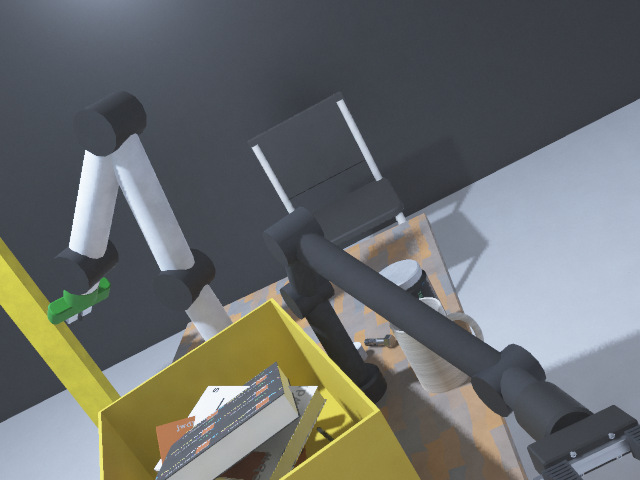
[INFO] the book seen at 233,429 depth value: 0.65 meters
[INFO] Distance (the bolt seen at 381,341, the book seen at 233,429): 0.44 meters
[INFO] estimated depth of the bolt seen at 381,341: 1.05 meters
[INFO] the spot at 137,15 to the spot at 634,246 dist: 2.34 meters
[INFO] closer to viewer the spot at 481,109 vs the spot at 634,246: the spot at 634,246
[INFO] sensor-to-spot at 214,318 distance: 1.24 meters
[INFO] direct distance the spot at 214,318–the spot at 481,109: 2.42 meters
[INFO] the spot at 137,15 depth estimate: 3.03 meters
